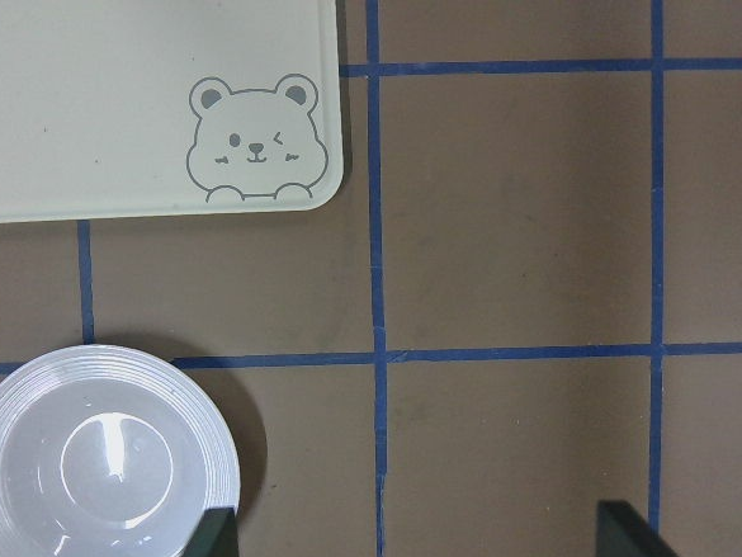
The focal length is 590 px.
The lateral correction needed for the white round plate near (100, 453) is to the left.
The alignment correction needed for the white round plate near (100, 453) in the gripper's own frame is 0.24 meters to the left and 0.11 meters down.
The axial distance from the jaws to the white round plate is 0.33 meters.
